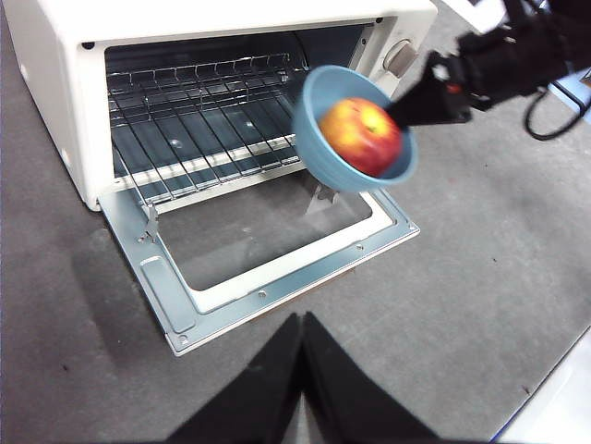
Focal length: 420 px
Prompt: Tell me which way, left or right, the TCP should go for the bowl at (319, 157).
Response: Going by the photo, right.

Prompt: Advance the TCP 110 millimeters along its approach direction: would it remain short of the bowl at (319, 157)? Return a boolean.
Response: True

